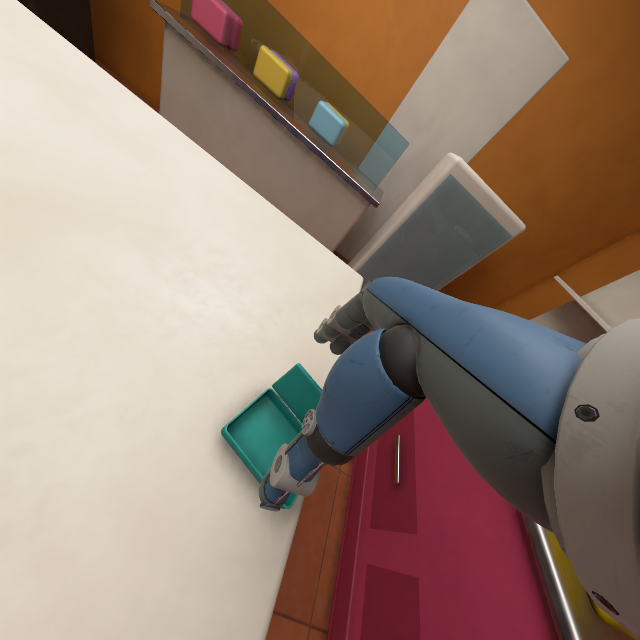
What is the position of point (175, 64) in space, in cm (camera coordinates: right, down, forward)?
(-110.3, -195.0, 171.1)

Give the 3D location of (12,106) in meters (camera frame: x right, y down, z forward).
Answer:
(-0.620, -0.431, 0.452)

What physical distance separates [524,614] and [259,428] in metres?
0.896

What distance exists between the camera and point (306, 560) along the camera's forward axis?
1077 mm

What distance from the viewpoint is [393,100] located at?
1.928 meters

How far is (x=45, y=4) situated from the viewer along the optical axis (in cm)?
153.7

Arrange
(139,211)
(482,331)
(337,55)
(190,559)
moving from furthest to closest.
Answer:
(337,55) → (139,211) → (190,559) → (482,331)

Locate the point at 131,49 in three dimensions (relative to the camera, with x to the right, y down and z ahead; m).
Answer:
(-1.856, -2.663, 2.206)

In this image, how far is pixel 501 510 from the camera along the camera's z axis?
2.439ft

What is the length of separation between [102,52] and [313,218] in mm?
2784

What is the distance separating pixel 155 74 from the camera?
2.280 m

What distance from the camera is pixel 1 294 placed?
0.296 metres

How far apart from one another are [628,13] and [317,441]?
3055mm

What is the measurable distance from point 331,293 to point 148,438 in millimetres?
545

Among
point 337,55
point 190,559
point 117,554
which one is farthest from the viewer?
point 337,55

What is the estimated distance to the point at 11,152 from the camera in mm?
402

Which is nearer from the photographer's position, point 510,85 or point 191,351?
point 191,351

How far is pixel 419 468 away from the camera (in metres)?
1.065

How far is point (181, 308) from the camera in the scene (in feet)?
1.374

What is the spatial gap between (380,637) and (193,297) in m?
1.330

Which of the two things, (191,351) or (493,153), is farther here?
(493,153)

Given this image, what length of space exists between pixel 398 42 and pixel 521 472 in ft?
9.169
